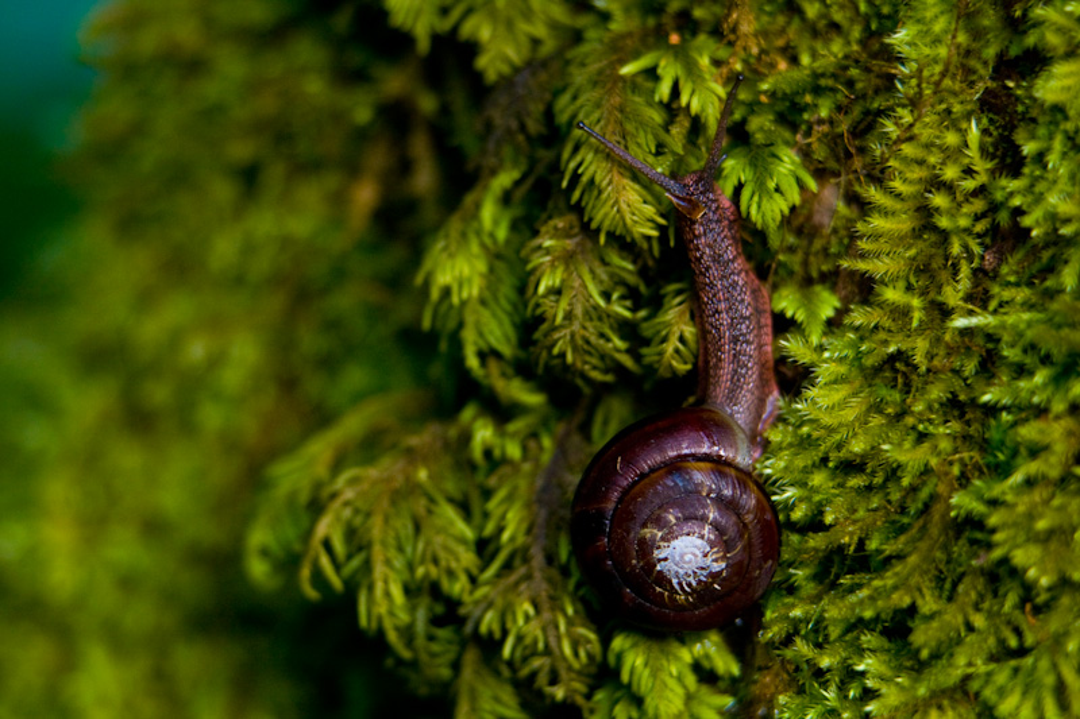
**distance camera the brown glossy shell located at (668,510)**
94 millimeters or so.

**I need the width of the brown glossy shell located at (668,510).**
That'd be about 21 millimeters.

